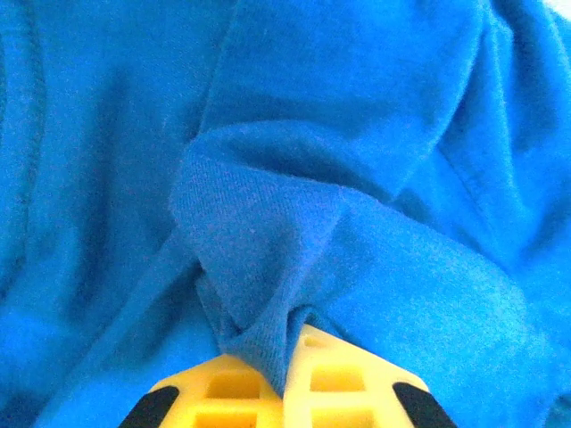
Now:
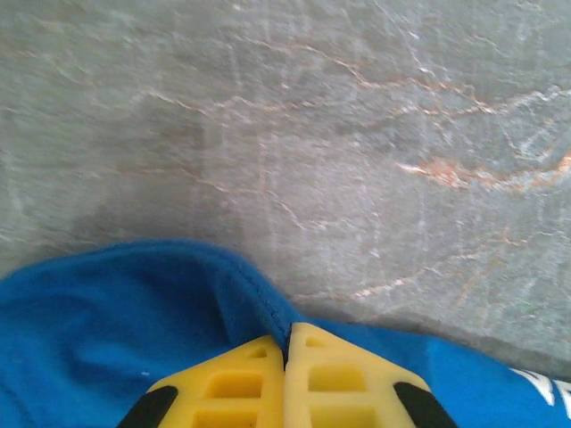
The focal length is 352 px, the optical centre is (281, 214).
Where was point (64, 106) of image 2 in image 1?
out of view
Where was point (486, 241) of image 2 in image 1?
out of view
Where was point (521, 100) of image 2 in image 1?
out of view
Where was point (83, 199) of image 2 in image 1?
out of view
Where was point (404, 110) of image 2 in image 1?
out of view
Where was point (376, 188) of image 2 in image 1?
out of view
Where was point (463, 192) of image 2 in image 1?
out of view
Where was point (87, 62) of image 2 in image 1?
out of view
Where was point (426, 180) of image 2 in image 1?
out of view
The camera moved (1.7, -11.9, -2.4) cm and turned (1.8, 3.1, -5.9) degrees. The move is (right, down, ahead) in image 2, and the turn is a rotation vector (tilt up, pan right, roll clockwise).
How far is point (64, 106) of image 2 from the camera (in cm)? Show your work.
In image 1: out of view, so can't triangulate
Depth ≈ 9.9 cm
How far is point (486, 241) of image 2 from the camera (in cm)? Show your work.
In image 1: out of view, so can't triangulate
Depth ≈ 16.3 cm
